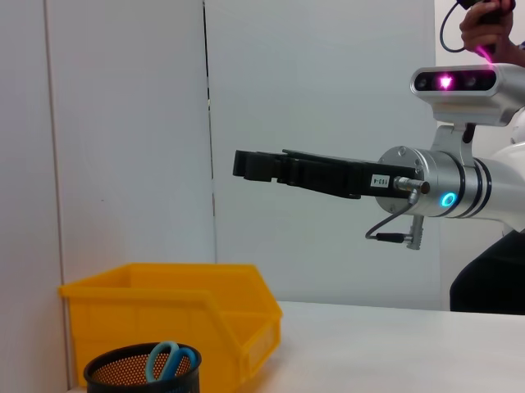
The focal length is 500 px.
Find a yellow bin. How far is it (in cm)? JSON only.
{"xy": [217, 309], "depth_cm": 50.2}
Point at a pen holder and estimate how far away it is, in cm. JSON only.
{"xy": [117, 372], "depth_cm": 39.0}
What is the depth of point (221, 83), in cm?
92.7
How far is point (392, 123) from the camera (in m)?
0.851
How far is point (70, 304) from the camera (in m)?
0.559
